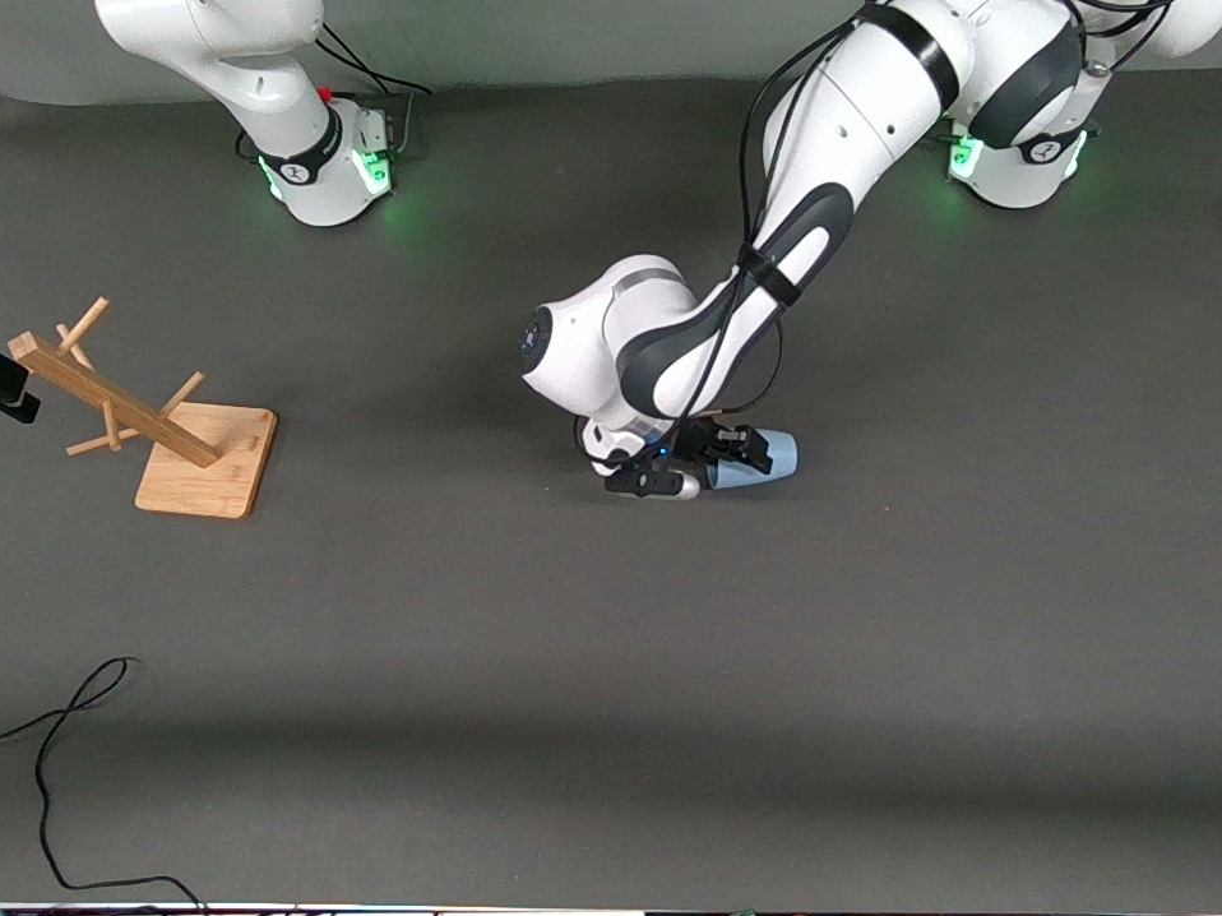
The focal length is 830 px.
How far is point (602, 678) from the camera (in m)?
1.019
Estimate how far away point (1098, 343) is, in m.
1.145
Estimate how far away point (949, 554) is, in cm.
105.0
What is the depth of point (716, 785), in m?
0.971
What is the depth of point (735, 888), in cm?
93.2
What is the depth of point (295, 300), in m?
1.223
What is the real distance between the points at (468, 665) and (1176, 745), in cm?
83.8
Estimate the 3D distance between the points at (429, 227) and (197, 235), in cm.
36.0
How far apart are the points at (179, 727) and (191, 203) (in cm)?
79.2
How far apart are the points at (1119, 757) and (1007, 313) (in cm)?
58.9
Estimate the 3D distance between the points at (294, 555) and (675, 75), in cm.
92.8
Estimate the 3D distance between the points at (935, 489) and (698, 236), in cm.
49.3
